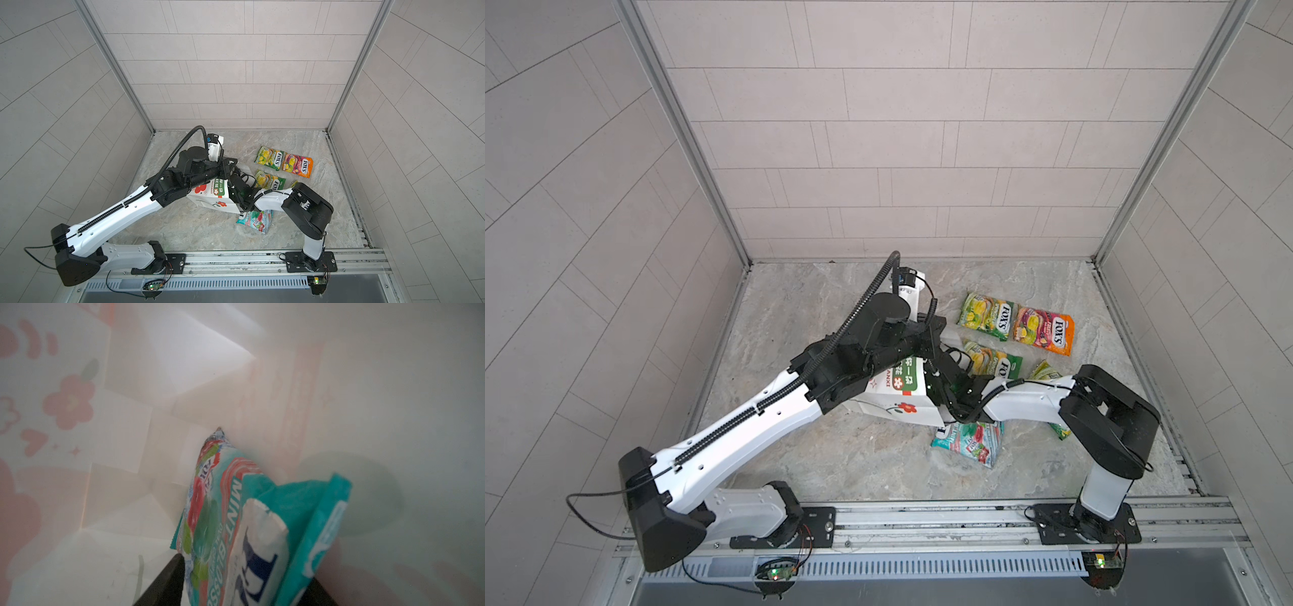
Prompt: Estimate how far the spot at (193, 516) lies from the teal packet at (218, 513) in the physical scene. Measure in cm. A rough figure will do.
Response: 3cm

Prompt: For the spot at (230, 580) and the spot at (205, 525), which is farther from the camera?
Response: The spot at (205, 525)

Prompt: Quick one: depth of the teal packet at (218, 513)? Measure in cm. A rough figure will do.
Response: 10cm

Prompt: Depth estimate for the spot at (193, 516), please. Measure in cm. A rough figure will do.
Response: 13cm

